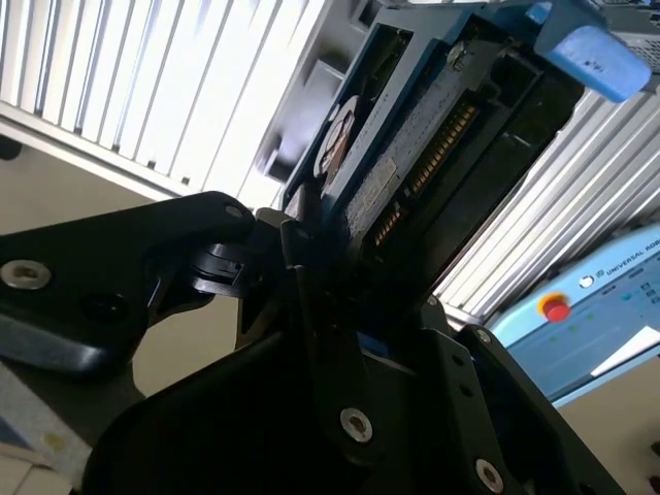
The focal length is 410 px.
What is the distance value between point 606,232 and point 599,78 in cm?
51.4

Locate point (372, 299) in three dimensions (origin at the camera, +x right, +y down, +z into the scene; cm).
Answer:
(1.2, 1.5, 11.1)

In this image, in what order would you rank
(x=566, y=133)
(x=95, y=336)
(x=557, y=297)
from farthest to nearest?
1. (x=557, y=297)
2. (x=566, y=133)
3. (x=95, y=336)

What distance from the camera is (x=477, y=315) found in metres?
0.571

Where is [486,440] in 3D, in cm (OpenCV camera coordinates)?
(3.0, 3.7, 7.7)

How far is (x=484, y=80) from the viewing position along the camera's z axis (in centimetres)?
8.8

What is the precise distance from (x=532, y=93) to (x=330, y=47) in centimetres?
34.2

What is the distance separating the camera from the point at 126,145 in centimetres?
44.5

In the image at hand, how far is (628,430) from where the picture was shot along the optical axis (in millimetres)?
2034

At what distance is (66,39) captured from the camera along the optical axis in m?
0.390

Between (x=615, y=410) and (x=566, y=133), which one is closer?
(x=566, y=133)

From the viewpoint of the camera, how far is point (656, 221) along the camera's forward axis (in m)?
0.491

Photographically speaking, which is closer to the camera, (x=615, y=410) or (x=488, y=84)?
(x=488, y=84)

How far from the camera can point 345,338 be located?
0.086m

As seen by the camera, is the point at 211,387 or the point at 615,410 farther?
the point at 615,410

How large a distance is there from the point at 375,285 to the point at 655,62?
38.9cm

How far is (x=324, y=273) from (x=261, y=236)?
0.85 inches

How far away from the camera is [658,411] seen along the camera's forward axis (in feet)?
6.411

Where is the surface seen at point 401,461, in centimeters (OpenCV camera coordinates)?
(1.3, 3.9, 7.3)

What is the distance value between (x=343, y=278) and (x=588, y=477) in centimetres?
6.9

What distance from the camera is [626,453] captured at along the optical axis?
7.011 feet

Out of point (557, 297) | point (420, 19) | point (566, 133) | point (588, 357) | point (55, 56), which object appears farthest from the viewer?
point (588, 357)
